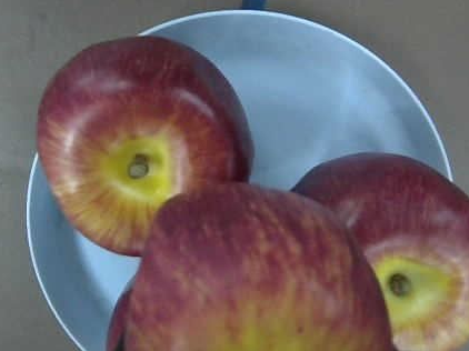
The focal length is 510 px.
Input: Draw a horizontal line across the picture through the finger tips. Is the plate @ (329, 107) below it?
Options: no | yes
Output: no
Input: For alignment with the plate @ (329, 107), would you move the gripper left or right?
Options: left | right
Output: right
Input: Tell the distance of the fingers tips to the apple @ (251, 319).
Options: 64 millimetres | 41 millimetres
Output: 64 millimetres
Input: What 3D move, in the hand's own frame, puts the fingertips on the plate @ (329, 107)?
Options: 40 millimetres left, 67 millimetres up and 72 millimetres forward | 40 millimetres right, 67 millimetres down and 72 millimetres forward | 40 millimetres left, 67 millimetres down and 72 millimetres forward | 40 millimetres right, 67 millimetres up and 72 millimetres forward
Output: 40 millimetres right, 67 millimetres up and 72 millimetres forward
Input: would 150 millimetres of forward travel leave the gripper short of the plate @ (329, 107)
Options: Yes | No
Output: No
